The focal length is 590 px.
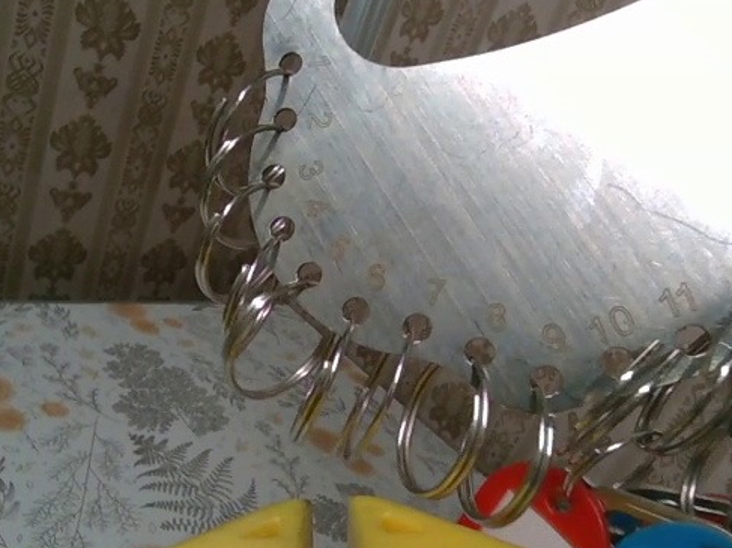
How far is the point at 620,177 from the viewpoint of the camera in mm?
84

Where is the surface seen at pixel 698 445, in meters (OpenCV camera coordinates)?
(0.045, 0.024, 0.082)

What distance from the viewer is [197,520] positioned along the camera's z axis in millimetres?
419

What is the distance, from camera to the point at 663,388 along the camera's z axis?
82mm

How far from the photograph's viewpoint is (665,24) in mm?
85

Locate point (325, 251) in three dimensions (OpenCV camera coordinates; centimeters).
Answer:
(-0.7, -0.3, 9.3)

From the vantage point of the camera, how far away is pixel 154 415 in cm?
50.9

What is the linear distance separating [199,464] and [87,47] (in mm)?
444

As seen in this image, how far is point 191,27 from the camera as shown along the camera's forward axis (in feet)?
2.19

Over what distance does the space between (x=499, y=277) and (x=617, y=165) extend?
22 millimetres

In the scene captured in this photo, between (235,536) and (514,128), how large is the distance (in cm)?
6.9

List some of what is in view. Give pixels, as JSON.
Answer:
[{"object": "split rings", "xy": [292, 349]}, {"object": "red key", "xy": [582, 524]}]

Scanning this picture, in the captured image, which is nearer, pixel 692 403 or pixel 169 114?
pixel 692 403

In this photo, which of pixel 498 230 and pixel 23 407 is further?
pixel 23 407

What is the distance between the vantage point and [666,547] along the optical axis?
8.0cm

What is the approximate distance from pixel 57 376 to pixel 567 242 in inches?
20.87

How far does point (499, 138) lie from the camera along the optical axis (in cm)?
8.9

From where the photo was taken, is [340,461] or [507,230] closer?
[507,230]
